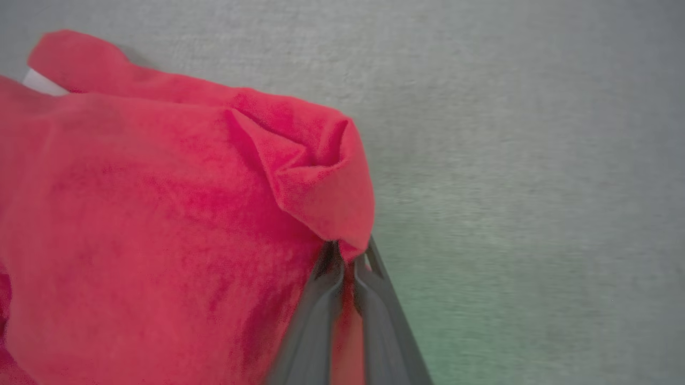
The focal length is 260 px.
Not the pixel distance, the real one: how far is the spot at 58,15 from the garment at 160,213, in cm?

17.8 cm

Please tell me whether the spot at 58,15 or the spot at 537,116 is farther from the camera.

the spot at 58,15

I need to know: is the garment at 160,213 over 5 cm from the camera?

yep

